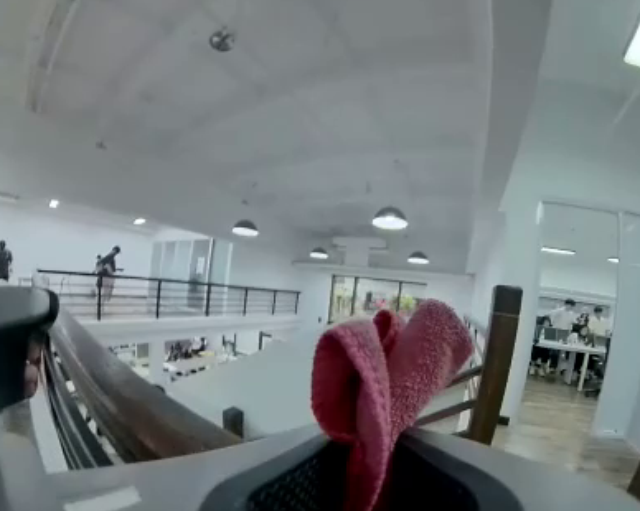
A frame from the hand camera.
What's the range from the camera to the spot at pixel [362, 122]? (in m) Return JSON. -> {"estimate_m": 3.07}
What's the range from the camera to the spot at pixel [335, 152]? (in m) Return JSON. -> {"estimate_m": 3.77}
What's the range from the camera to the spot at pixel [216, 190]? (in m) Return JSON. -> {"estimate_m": 5.25}
